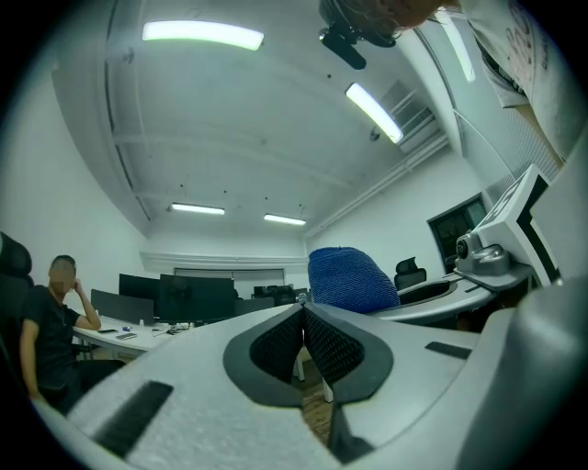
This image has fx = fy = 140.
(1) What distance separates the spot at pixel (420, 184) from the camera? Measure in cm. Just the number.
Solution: 212.2
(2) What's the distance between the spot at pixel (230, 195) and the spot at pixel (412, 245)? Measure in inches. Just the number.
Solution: 167.7
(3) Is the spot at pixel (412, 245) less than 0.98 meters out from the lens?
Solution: No.
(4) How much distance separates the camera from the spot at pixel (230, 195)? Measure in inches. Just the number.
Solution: 128.4
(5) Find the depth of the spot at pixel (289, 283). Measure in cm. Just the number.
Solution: 465.9
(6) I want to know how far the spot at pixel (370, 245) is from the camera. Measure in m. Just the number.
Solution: 3.043
